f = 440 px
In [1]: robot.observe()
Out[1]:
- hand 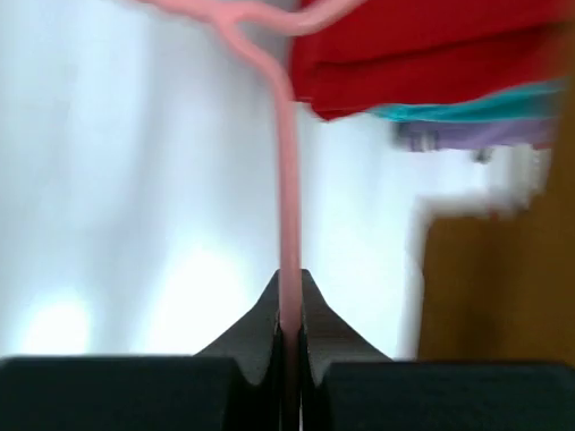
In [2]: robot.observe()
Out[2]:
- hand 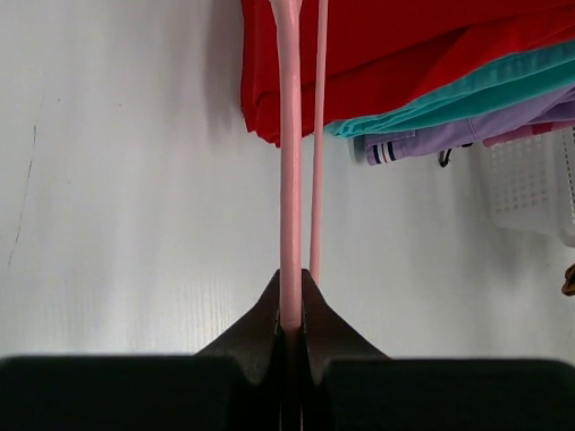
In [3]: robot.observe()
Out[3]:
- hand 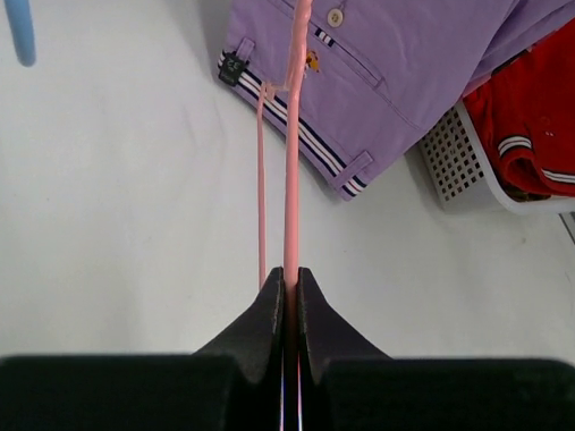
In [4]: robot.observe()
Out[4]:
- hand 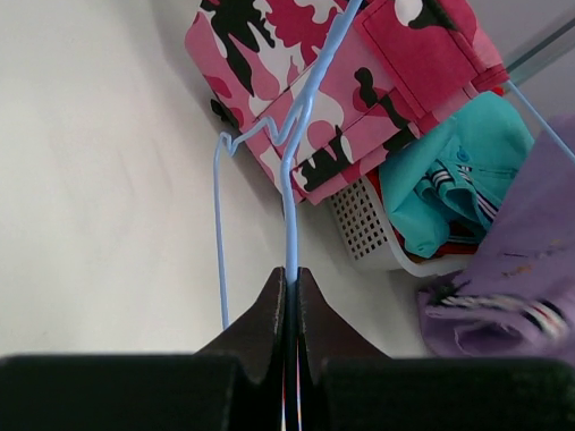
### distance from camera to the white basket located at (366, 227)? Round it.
About 52 cm.

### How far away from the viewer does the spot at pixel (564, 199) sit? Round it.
About 45 cm.

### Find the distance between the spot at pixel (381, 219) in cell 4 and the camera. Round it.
About 49 cm.

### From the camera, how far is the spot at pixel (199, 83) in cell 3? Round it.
About 46 cm.

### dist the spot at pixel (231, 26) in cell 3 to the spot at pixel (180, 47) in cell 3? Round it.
About 7 cm.

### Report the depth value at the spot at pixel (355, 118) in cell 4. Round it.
About 42 cm.

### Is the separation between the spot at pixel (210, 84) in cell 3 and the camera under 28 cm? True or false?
False.

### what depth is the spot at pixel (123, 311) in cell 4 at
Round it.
About 38 cm.

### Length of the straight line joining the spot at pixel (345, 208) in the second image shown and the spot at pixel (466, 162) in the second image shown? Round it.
About 22 cm.

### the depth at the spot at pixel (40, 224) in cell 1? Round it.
About 28 cm.

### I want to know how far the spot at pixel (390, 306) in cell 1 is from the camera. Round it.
About 44 cm.

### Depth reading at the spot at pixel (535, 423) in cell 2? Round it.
About 3 cm.

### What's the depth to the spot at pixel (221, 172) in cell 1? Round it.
About 34 cm.

